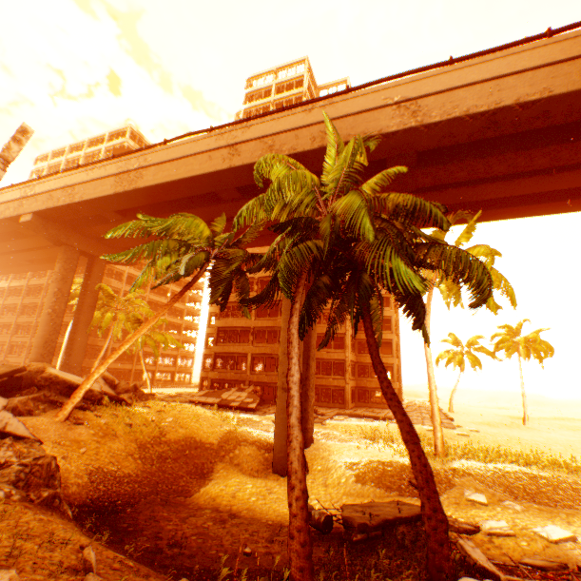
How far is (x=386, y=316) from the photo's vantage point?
40.0 metres

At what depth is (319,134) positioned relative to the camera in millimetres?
17231

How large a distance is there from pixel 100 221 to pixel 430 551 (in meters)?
32.4

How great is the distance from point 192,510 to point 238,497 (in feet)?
7.52

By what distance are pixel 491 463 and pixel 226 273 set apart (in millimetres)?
17435

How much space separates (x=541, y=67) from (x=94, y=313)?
3846cm

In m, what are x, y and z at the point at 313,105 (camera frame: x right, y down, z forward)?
(1.33, -10.84, 17.70)

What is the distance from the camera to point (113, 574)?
5.13 meters

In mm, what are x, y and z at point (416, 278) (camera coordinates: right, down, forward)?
(2544, -252, 6131)

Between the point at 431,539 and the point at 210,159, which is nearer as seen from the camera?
the point at 431,539

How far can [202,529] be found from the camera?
10.1m

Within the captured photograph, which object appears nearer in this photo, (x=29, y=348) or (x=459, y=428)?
(x=459, y=428)

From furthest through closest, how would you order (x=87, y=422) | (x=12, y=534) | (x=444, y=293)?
(x=444, y=293) → (x=87, y=422) → (x=12, y=534)

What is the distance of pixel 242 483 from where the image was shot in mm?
15046

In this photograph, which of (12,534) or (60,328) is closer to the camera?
(12,534)

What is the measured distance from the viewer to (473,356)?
128ft

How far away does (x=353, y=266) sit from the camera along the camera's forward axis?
35.8ft

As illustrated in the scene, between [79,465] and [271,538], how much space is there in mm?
7405

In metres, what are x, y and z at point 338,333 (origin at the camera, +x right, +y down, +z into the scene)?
(5.70, 5.11, 36.57)

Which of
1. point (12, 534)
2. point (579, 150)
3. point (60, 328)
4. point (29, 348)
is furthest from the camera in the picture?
point (29, 348)

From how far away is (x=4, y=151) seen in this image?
1468 cm

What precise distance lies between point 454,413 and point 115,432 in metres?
40.0

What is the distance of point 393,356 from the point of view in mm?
38288
